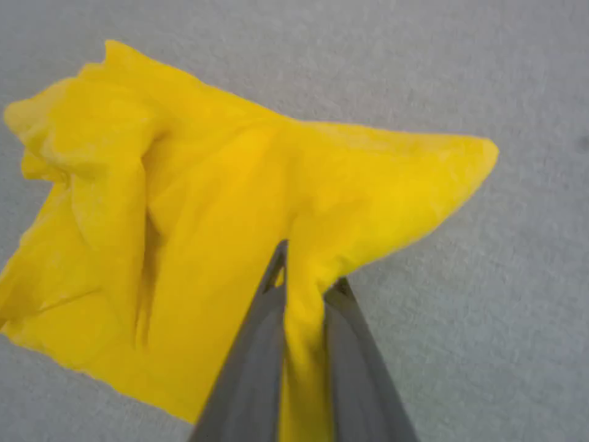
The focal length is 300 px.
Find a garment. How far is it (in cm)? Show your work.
Position in the image: (192, 202)
Endpoints: (176, 415), (258, 105)
Size in the image = √((258 - 176)² + (415 - 105)²) = 321 px
True size ≈ 15.8 cm
Depth = focal length · true size / size in the image = 300 · 15.8 / 321 = 14.8 cm
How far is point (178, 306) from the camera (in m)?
0.139
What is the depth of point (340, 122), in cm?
16.0
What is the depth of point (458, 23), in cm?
17.0
